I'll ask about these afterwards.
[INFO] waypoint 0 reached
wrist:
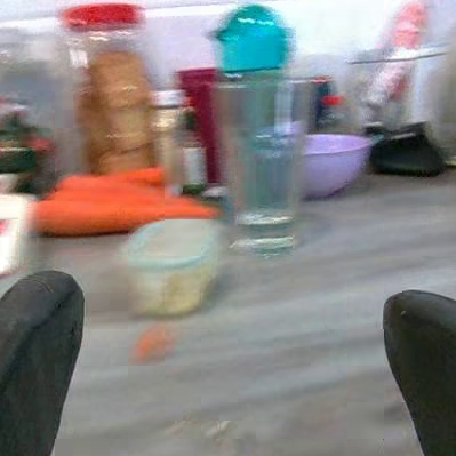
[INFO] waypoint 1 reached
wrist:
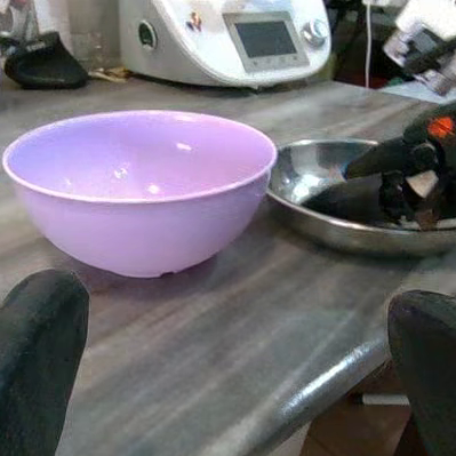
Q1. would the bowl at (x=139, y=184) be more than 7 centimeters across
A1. yes

